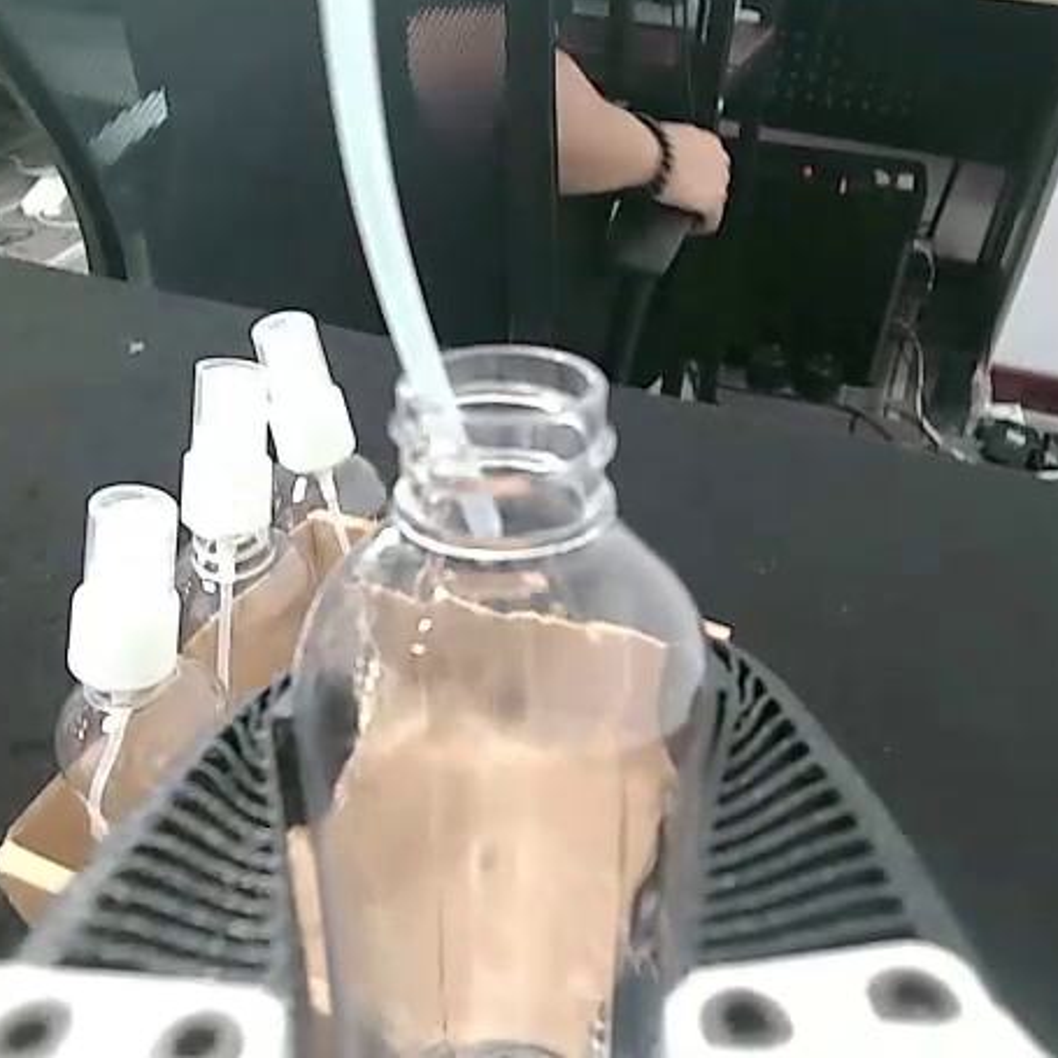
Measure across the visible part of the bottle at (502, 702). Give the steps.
True size ≈ 4.4 cm
Edges: (296, 702), (712, 702)
Apparent size = 712 − 296 = 416 px
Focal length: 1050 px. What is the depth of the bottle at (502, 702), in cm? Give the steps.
Depth = focal length × true size / apparent size = 1050 × 4.4 / 416 = 11.1 cm
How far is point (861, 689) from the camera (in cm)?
36.6
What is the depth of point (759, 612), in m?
0.390
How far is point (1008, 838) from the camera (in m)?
0.326
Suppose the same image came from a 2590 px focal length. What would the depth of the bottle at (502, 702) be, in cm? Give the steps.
Depth = focal length × true size / apparent size = 2590 × 4.4 / 416 = 27.4 cm
